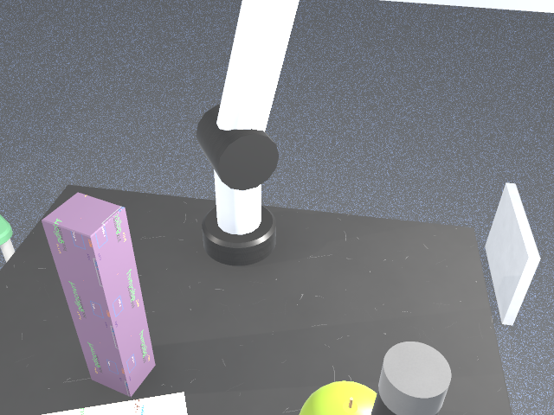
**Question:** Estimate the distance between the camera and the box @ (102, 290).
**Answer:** About 409 millimeters.

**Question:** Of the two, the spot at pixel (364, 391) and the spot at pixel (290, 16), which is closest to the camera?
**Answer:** The spot at pixel (364, 391).

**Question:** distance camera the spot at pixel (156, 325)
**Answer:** About 557 millimeters.

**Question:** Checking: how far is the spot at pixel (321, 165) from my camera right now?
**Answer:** About 2517 millimeters.

